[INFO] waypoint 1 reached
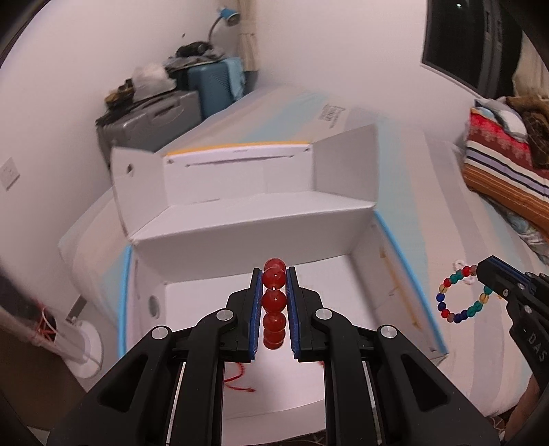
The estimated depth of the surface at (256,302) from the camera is 8.8 centimetres.
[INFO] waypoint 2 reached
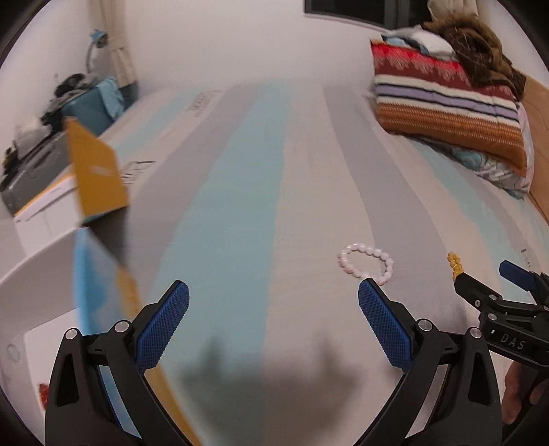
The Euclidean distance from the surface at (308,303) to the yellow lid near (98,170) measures 33.0 centimetres.
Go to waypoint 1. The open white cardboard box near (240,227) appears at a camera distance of 24.9 centimetres.
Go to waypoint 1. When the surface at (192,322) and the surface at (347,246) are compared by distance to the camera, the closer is the surface at (192,322).
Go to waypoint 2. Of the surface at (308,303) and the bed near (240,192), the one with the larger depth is the bed near (240,192).
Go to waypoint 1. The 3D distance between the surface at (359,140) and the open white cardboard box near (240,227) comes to 22.8 centimetres.
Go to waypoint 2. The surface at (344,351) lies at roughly 18.8 centimetres from the camera.
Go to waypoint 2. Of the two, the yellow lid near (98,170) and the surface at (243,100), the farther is the surface at (243,100).
